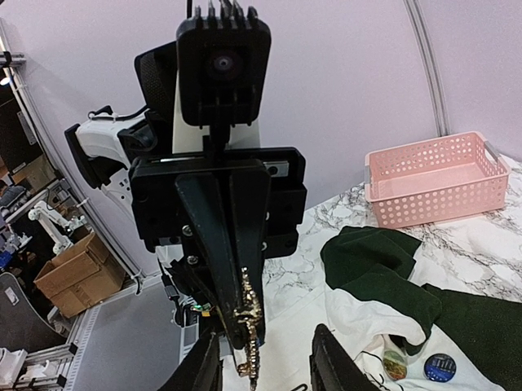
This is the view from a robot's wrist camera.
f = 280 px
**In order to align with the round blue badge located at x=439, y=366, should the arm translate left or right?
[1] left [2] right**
2

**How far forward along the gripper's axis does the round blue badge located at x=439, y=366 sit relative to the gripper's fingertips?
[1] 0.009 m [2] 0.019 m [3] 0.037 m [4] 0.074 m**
4

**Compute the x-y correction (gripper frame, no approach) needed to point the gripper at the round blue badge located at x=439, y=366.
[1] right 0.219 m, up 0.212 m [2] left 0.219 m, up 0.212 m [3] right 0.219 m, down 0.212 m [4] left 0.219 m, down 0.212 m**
3

